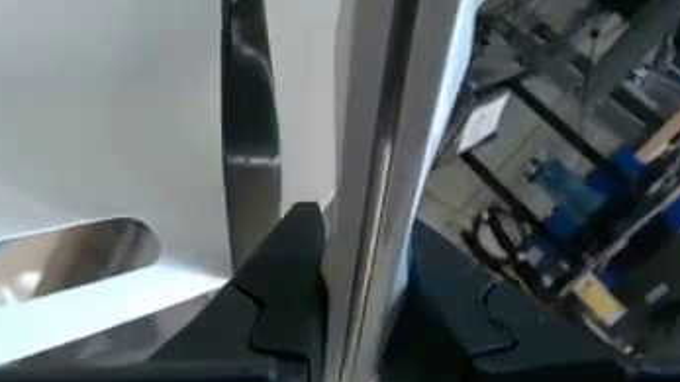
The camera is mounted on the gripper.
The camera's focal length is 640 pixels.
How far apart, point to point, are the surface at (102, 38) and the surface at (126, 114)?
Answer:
0.026 metres.
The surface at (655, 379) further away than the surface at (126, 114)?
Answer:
No.
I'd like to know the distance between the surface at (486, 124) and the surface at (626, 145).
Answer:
0.651 metres.
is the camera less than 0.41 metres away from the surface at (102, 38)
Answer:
Yes.
